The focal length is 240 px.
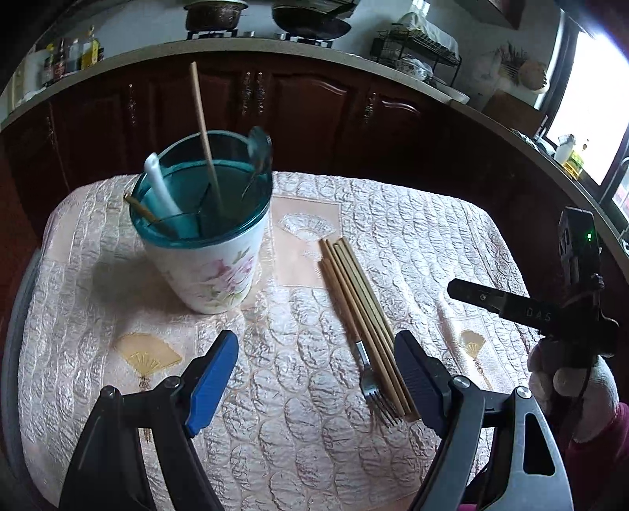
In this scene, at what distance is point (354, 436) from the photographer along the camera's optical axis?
17.8 centimetres

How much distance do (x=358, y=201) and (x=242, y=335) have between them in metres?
0.250

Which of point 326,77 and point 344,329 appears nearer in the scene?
point 344,329

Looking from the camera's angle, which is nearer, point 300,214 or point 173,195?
point 173,195

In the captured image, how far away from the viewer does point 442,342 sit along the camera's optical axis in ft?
0.856

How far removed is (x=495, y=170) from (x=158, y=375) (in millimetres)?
1026

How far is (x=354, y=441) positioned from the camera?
17.6 cm

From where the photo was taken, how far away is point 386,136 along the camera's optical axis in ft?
2.792

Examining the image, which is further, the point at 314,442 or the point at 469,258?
the point at 469,258

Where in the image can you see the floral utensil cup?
(204, 235)

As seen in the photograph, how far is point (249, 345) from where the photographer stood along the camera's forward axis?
8.57 inches

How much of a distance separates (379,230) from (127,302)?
353mm

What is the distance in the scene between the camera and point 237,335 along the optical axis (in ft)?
0.728

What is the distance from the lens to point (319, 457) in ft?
0.528

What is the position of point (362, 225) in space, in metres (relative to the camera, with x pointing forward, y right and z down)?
(0.347, 0.071, -0.065)

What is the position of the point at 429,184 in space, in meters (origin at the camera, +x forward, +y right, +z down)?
(0.964, 0.528, -0.391)

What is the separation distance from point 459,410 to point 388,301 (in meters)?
0.236

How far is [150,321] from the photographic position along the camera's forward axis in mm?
203

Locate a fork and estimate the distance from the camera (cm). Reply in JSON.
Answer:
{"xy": [372, 383], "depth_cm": 21.8}
